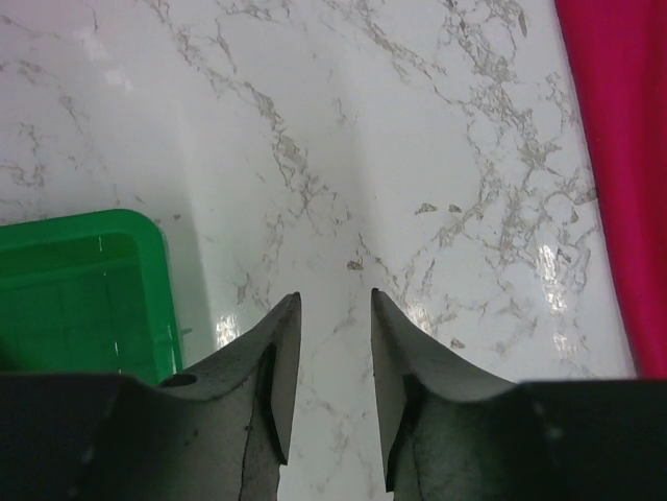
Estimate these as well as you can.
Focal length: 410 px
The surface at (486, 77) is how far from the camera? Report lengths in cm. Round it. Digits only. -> 29
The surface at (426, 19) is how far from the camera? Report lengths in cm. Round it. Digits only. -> 29
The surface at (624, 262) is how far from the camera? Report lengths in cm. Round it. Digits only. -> 29
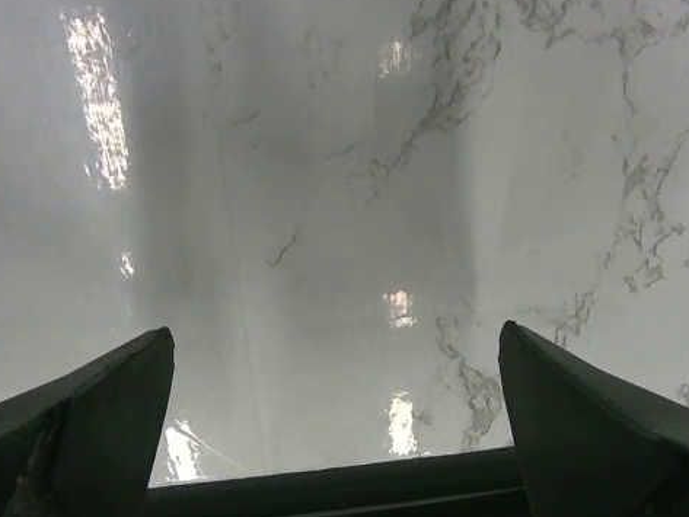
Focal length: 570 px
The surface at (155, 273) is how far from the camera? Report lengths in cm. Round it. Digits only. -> 15
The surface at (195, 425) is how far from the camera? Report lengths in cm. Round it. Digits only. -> 17
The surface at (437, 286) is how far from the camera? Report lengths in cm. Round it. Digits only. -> 17
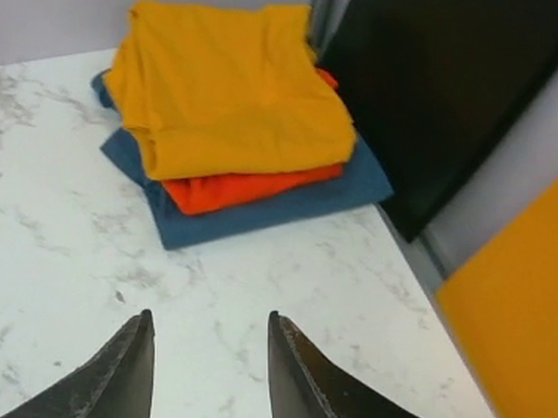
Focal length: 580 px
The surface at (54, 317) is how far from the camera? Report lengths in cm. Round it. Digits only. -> 49
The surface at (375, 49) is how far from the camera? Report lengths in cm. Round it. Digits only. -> 62
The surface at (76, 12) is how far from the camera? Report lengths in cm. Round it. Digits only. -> 66
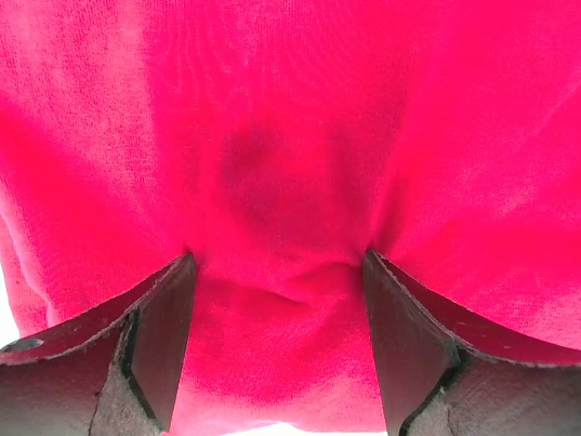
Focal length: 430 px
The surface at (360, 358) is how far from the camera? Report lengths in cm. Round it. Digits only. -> 15
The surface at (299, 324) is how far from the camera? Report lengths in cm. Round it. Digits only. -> 14
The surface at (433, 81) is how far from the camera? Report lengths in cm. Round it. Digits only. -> 12
